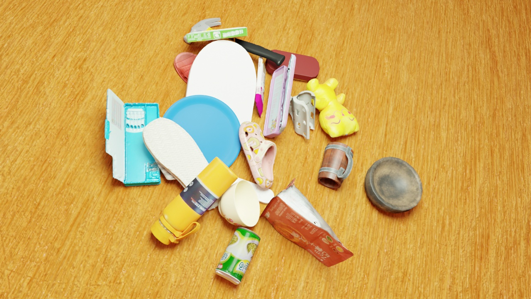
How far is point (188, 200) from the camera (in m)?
0.872
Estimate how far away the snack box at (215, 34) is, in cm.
110.4
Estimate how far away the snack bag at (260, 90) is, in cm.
115.3
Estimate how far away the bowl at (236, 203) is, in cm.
96.4
